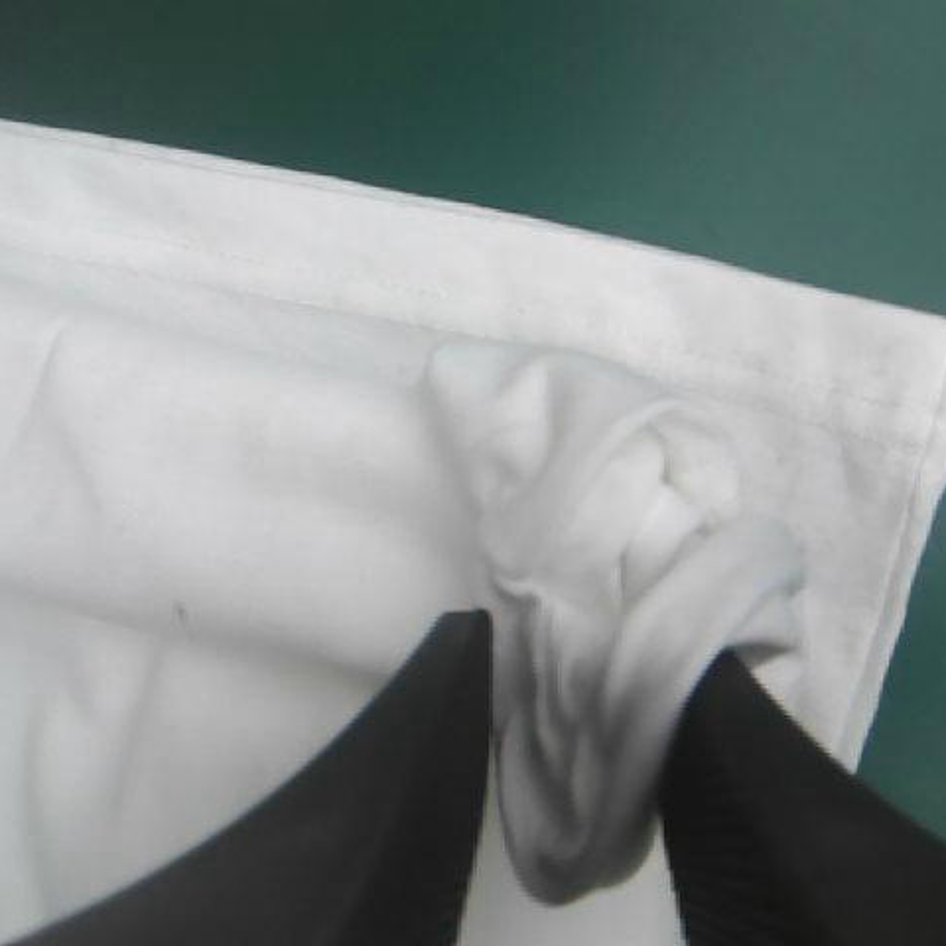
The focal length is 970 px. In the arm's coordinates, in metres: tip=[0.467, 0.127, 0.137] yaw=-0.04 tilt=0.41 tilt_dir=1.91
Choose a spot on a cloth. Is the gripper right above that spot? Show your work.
Cloth: at (211, 511)
Where the gripper would land: (572, 683)
Error right in the picture: about -0.073 m
Error up in the picture: about 0.017 m
Picture right, in the arm's axes = (cos(yaw), sin(yaw)) = (cos(-0.04), sin(-0.04)) = (0.999, -0.040)
Picture up, in the arm's axes = (-sin(yaw), cos(yaw)) = (0.040, 0.999)
Move = error right * picture right + error up * picture up = -0.073 * (0.999, -0.040) + 0.017 * (0.040, 0.999) = (-0.072, 0.020) m
Target = tip + move = (0.467, 0.127) + (-0.072, 0.020) = (0.395, 0.147) m
Distance to move = sqrt((-0.072)^2 + 0.020^2) = 0.075 m
Lined up (within 0.02 m)? 0.075 >= 0.02, so no
